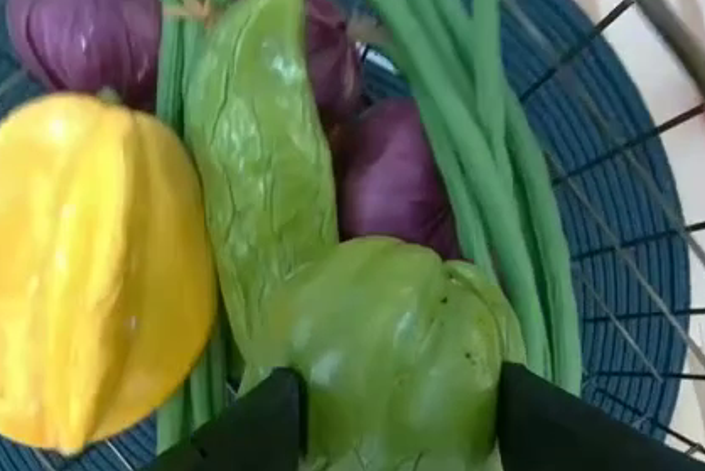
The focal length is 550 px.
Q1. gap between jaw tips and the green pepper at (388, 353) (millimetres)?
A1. 17 mm

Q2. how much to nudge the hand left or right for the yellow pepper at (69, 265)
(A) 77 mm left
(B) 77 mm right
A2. A

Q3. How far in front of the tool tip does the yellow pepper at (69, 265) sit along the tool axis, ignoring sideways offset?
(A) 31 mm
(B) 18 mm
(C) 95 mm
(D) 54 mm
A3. A

